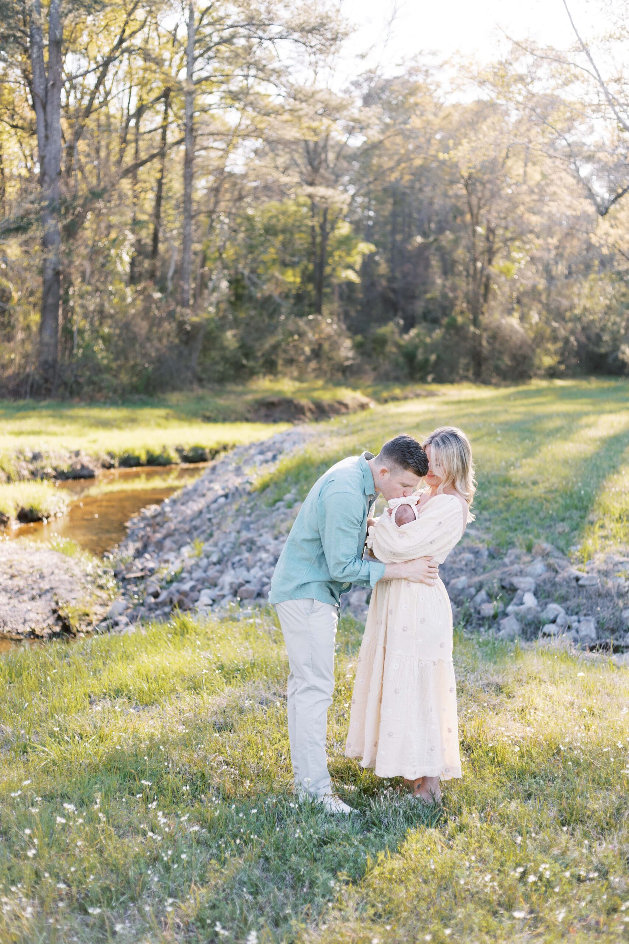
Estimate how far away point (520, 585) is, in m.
7.324
